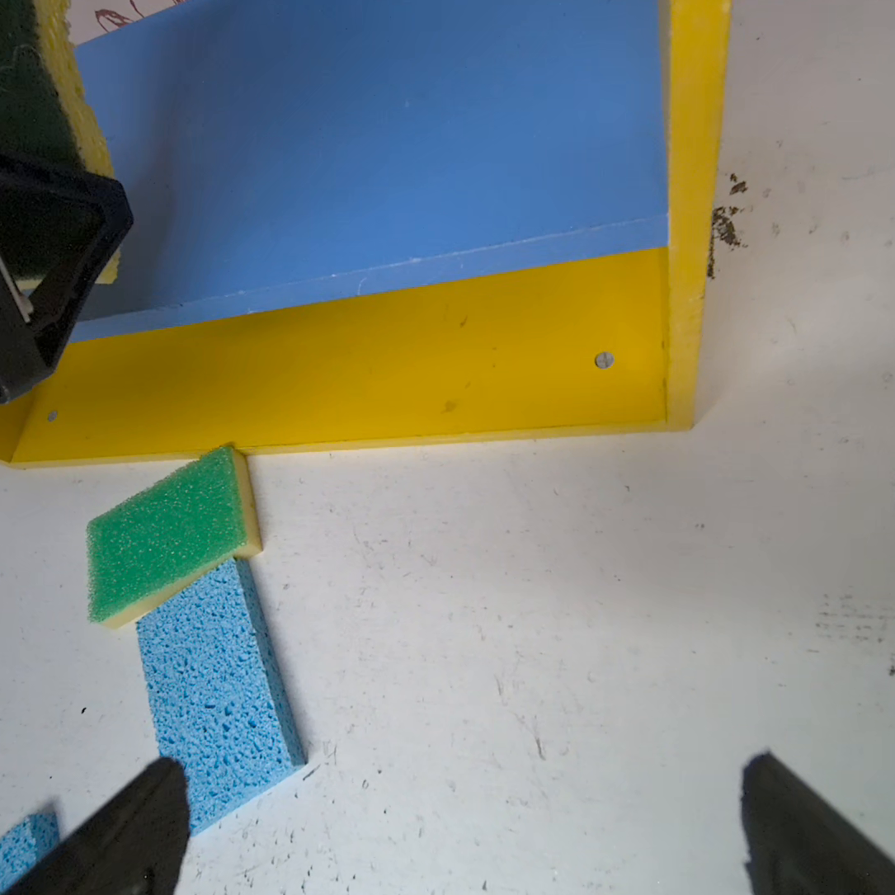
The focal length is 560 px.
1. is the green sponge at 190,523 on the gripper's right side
No.
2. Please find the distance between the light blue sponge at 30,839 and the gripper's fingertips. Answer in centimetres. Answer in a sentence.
Measured from the fingertips, the light blue sponge at 30,839 is 35.3cm away.
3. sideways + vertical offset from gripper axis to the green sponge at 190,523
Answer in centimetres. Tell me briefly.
It's 16.7cm to the left and 9.8cm down.
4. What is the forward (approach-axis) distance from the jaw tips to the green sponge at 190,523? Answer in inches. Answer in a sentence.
The along-axis distance from the fingertips to the green sponge at 190,523 works out to 9.2in.
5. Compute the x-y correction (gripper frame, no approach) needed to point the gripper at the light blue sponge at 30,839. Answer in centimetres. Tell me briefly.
Move the gripper 24.0cm to the left and 22.5cm down.
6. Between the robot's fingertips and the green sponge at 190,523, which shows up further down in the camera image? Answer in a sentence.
In the camera image, the robot's fingertips appear further down.
